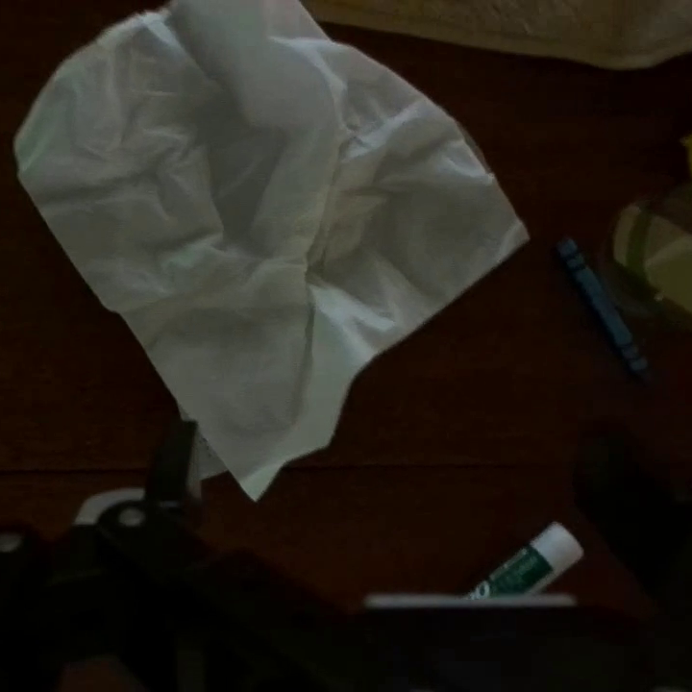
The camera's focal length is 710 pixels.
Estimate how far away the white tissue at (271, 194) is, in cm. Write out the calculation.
Real size: about 15.6 cm
Edge pixels: (117, 311), (413, 89)
Size in the image = sqrt((413 - 117)^2 + (311 - 89)^2) = 370 px
Distance from the camera = focal length * real size / size in the image = 710 * 15.6 / 370 = 29.9 cm
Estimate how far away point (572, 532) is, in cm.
34.6
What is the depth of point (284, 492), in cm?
32.0
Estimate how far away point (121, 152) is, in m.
0.281
